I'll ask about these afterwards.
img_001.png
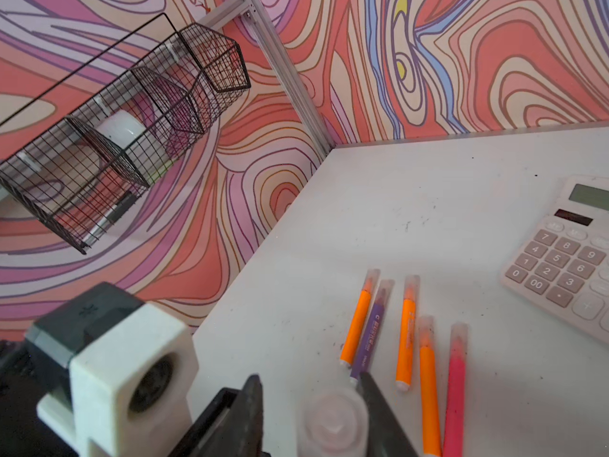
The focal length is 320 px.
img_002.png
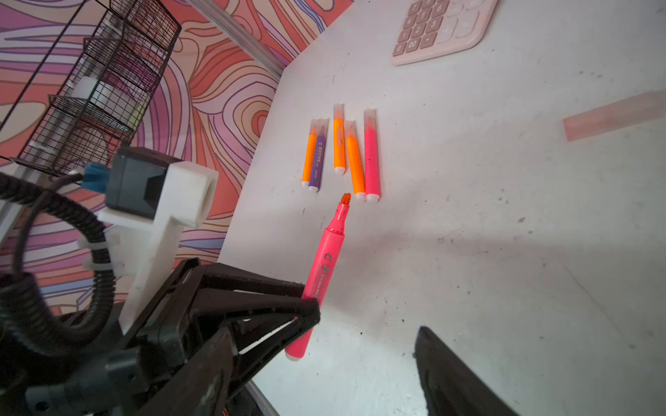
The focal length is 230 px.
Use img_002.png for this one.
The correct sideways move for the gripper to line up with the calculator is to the right.
